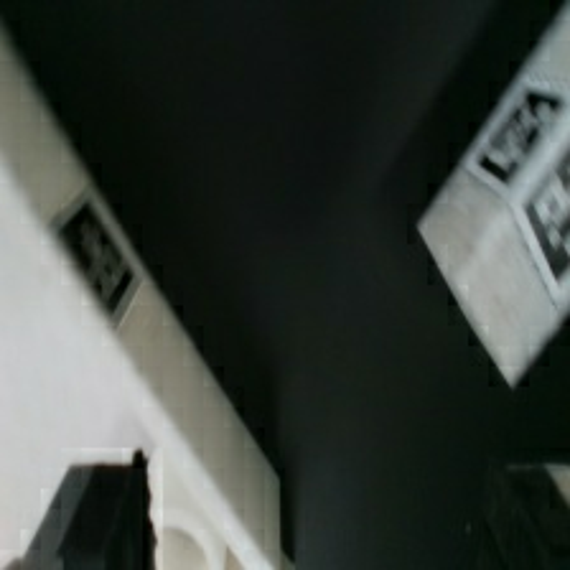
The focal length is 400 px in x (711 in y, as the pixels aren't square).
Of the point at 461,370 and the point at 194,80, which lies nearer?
the point at 194,80

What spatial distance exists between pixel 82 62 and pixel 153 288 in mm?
47

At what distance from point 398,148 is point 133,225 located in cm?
9.3

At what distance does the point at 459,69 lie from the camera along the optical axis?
5.32 inches

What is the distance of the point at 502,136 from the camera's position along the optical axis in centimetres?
13.5

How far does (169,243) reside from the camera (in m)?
0.142

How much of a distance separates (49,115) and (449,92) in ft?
0.434

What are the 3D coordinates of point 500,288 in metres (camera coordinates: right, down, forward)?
(0.062, 0.001, 0.118)

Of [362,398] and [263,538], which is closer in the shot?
[263,538]

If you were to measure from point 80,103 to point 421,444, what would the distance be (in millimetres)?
143

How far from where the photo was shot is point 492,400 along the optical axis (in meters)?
0.160

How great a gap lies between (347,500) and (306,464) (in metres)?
0.020

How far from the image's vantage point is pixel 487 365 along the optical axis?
0.516ft

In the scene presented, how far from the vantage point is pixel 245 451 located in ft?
0.483

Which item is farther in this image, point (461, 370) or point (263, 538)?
point (461, 370)

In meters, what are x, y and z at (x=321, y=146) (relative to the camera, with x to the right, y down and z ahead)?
(0.011, -0.026, 0.138)

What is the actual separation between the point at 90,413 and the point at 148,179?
0.057m

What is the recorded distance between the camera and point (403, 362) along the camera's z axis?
0.155 m

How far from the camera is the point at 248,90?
0.134 metres

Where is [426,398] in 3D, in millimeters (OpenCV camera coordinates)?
(54, 26, 159)

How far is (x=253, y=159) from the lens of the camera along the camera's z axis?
13.8cm
